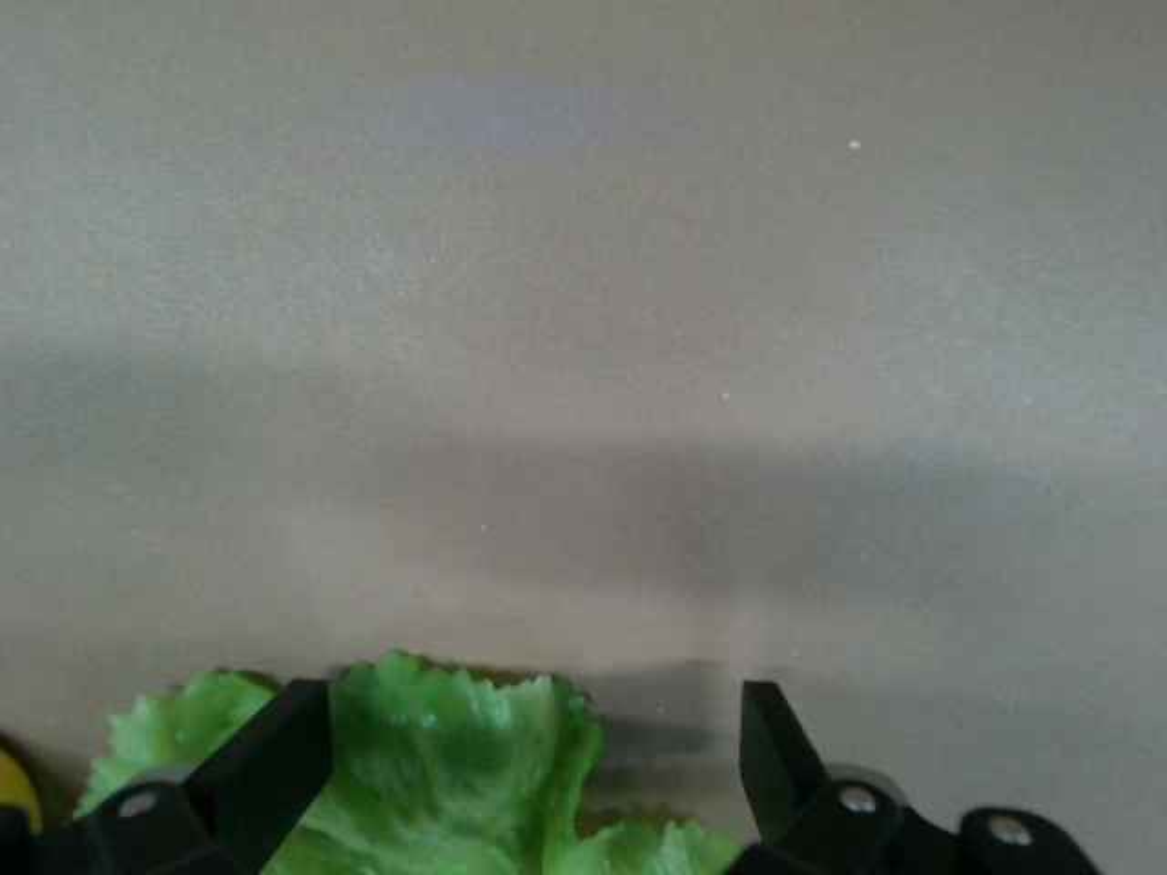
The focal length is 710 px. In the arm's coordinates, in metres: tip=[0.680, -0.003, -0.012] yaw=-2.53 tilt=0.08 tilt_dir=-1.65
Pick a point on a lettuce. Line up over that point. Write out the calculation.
Lettuce: pixel (438, 766)
Spot straight below the gripper: (541, 697)
Error right in the image ≈ -0.020 m
Error up in the image ≈ -0.003 m
Image right, in the arm's axes = (cos(yaw), sin(yaw)) = (cos(-2.53), sin(-2.53)) = (-0.819, -0.574)
Image up, in the arm's axes = (-sin(yaw), cos(yaw)) = (0.574, -0.819)
Move = error right · image right + error up · image up = -0.020 · (-0.819, -0.574) + (-0.003) · (0.574, -0.819) = (0.015, 0.014) m
New position = tip + move = (0.680, -0.003) + (0.015, 0.014) = (0.695, 0.011) m
Length of the move = √(0.015² + 0.014²) = 0.021 m
Lined up before moving (within 0.02 m)? 0.021 ≥ 0.02, so no
